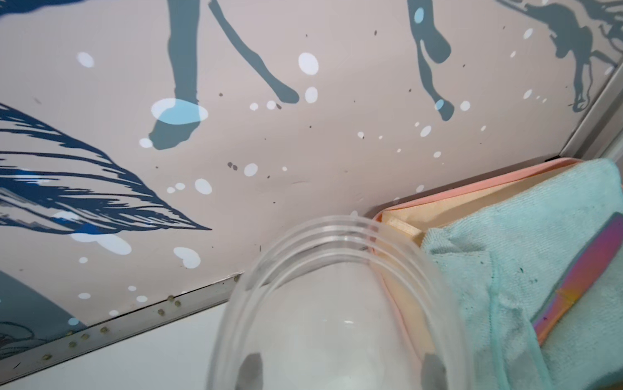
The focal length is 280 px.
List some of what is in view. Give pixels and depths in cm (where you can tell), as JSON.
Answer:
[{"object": "tray", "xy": [480, 198], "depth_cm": 27.0}, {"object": "teal cloth", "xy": [587, 238], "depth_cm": 23.2}, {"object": "empty jar", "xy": [336, 333]}, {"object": "rainbow-tinted utensil", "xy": [583, 272], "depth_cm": 21.4}]

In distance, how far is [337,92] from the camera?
0.681 ft

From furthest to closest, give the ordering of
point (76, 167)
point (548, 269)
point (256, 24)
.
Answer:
point (548, 269), point (76, 167), point (256, 24)

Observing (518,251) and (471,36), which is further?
(518,251)

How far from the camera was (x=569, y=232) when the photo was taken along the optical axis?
23.6 centimetres

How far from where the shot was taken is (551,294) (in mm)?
208

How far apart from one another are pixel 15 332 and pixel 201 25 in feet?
0.989

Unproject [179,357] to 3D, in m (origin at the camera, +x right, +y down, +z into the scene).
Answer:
(-0.108, 0.125, 0.238)

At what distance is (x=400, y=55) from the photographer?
0.200 metres

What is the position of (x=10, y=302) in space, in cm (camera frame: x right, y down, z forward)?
(-24.2, 8.2, 25.0)

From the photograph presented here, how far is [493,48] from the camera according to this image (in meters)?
0.211

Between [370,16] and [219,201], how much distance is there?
17.1 centimetres

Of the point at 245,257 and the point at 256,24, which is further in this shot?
the point at 245,257

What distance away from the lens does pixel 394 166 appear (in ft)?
0.891

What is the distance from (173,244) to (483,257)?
0.260m

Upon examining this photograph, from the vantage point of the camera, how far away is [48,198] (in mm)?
207

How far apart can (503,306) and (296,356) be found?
0.171m

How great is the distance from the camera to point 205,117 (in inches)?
7.78
